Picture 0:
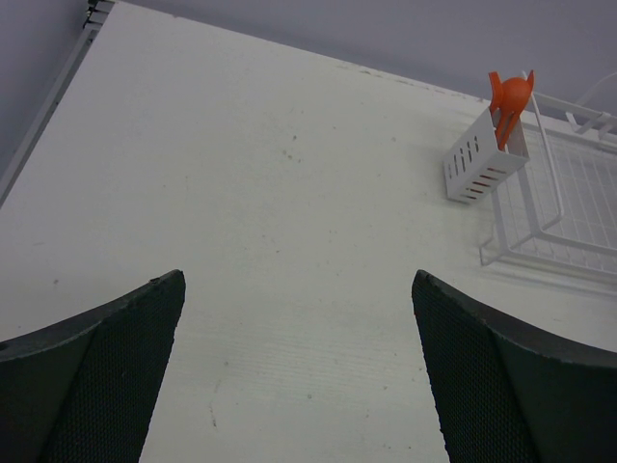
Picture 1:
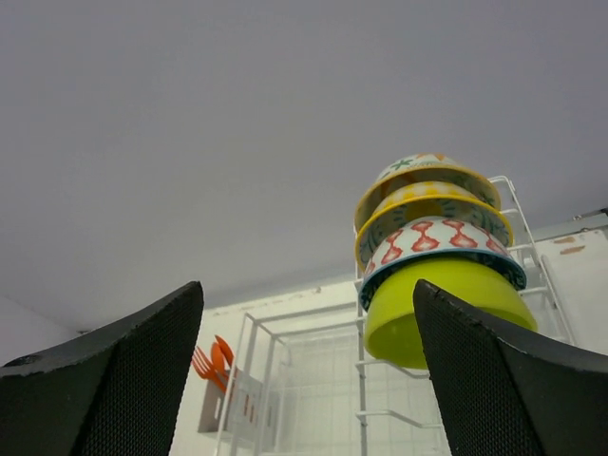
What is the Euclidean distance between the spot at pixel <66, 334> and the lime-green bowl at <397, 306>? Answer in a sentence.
Going straight from the spot at pixel <66, 334> to the lime-green bowl at <397, 306> covers 100.5 centimeters.
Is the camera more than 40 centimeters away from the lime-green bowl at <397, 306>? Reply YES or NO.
NO
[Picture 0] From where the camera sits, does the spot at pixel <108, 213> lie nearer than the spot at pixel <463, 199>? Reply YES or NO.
YES
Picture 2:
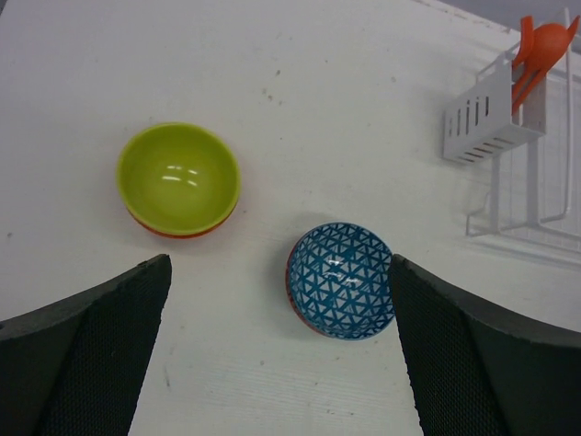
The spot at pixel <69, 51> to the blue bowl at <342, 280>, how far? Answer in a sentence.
The distance of the spot at pixel <69, 51> from the blue bowl at <342, 280> is about 39.8 centimeters.
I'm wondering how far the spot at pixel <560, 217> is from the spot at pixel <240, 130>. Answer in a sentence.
The distance from the spot at pixel <240, 130> to the spot at pixel <560, 217> is 35.7 centimeters.
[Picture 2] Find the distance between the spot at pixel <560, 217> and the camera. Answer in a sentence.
From where the picture was taken, the spot at pixel <560, 217> is about 35.5 centimeters away.
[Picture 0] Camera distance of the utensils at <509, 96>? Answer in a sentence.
The depth at the utensils at <509, 96> is 48.0 centimeters.
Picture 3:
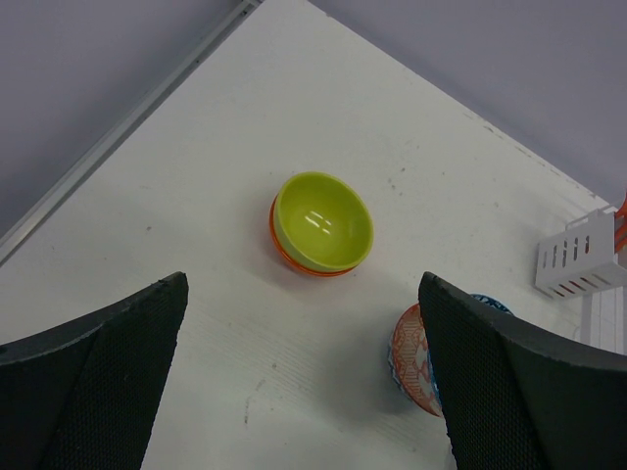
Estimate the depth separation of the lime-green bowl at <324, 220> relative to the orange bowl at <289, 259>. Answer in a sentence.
Relative to the orange bowl at <289, 259>, the lime-green bowl at <324, 220> is further back by 5.8 centimeters.
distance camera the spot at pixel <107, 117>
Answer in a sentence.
The depth of the spot at pixel <107, 117> is 45.4 centimeters.
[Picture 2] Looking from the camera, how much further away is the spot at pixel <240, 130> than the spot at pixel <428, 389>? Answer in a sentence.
The spot at pixel <240, 130> sits deeper in the scene than the spot at pixel <428, 389>, by 32.9 centimeters.
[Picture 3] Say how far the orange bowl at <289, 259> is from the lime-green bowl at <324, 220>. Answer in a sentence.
The estimated distance from the lime-green bowl at <324, 220> to the orange bowl at <289, 259> is 7.9 centimeters.
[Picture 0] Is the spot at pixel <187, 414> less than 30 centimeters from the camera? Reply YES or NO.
NO
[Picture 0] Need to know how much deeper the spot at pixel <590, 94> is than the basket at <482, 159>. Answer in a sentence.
The spot at pixel <590, 94> is farther from the camera than the basket at <482, 159> by 23.3 centimeters.
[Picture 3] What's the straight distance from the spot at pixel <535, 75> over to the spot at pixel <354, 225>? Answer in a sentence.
In the real scene, the spot at pixel <535, 75> and the spot at pixel <354, 225> are separated by 41.6 centimeters, point to point.
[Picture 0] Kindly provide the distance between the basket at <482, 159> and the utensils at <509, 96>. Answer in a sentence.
The distance separating the basket at <482, 159> and the utensils at <509, 96> is roughly 8.6 centimeters.
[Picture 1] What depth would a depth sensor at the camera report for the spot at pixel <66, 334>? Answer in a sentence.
The depth of the spot at pixel <66, 334> is 94.2 centimeters.
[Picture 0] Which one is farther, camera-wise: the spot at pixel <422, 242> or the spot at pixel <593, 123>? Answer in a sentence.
Of the pair the spot at pixel <422, 242> and the spot at pixel <593, 123>, the one farther out is the spot at pixel <593, 123>.
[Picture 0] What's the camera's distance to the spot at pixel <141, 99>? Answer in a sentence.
Looking through the camera, the spot at pixel <141, 99> is about 51.2 centimeters away.
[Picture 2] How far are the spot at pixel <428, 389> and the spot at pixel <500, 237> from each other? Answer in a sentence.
distance from the spot at pixel <428, 389> to the spot at pixel <500, 237> is roughly 45.9 centimeters
